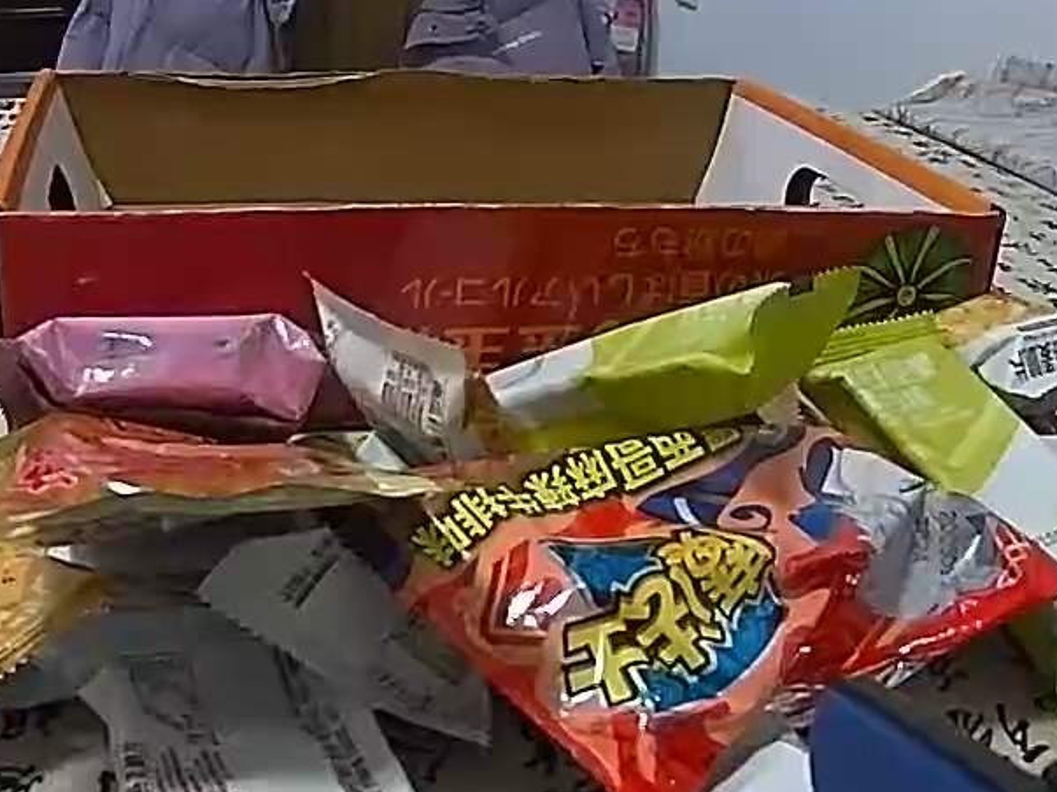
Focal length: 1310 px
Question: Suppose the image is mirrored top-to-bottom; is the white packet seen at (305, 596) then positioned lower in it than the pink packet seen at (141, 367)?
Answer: no

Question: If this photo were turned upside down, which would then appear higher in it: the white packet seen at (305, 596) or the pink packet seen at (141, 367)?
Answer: the white packet

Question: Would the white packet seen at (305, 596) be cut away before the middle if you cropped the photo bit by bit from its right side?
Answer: no

